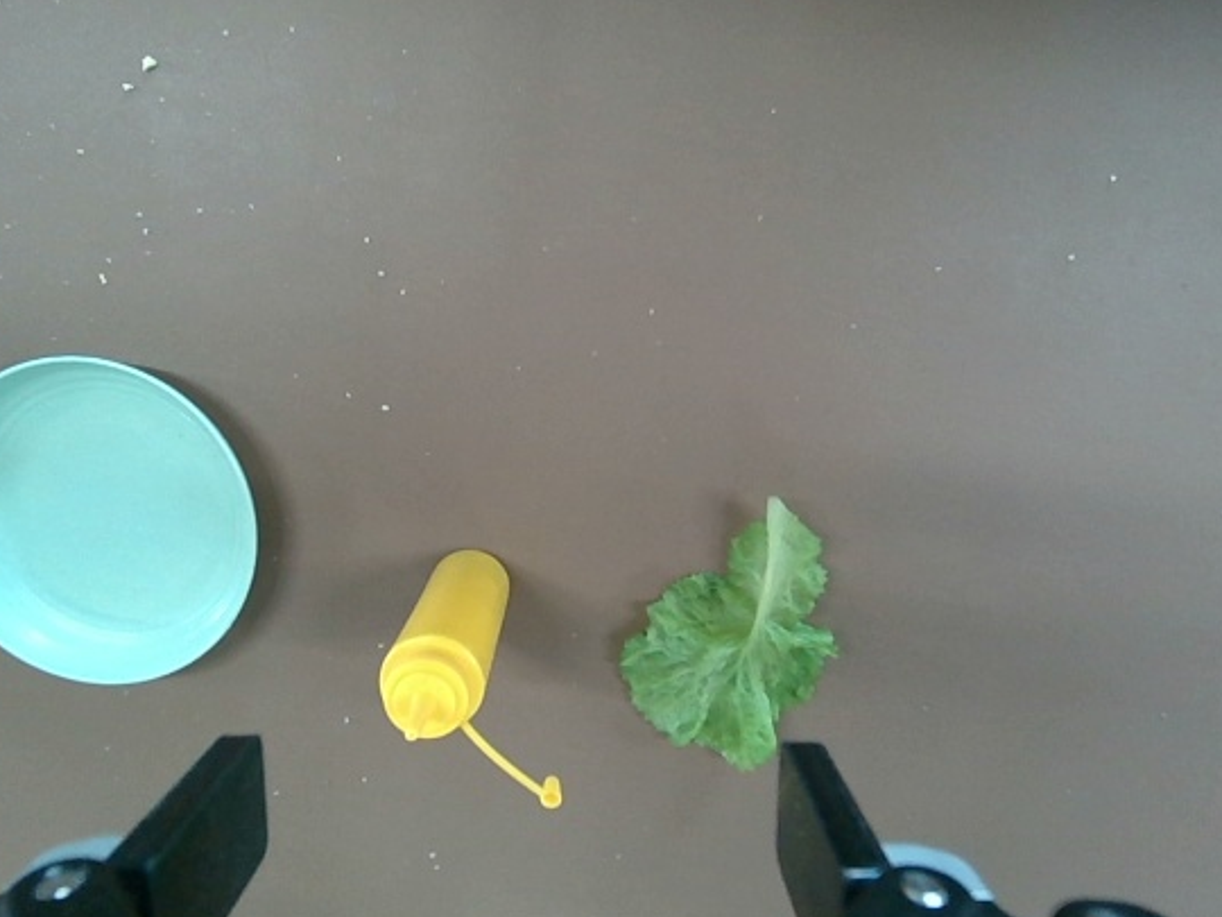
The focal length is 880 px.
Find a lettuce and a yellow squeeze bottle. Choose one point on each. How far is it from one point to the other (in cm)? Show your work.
Lettuce: pixel (729, 653), depth ~ 50.8 cm
Yellow squeeze bottle: pixel (437, 664), depth ~ 38.0 cm
Gap in the image plane ~ 15.0 cm
Depth gap = 50.8 - 38.0 = 12.8 cm
Total distance = sqrt(gap in the image plane**2 + depth gap**2) = sqrt(15.0**2 + 12.8**2) = 19.7 cm
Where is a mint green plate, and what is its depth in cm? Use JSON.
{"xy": [87, 501], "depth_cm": 52.3}
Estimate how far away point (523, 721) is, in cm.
54.2
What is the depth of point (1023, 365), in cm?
48.5
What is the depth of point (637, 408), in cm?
50.0
